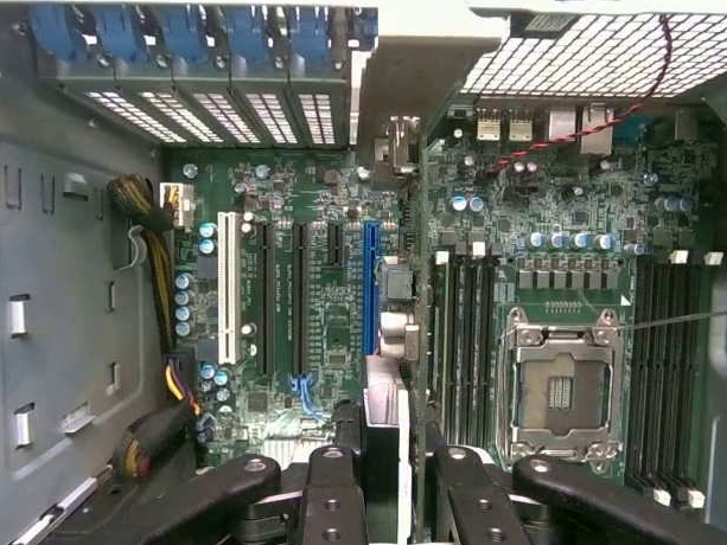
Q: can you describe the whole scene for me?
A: it's a view down into an open computer case with a green motherboard that has slots on both sides and an empty cpu socket on the right. black gripper fingers reach in from the bottom around a circuit card standing on edge. there are blue clips at the top left, dark cable bundles on the left and a twisted red and black wire at the top right.
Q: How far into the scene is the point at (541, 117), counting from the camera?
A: I'd say 0.257m.
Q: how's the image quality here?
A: fairly clear, with some bright glare
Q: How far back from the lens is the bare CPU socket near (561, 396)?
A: Around 0.278m.
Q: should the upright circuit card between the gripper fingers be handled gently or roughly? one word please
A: gently
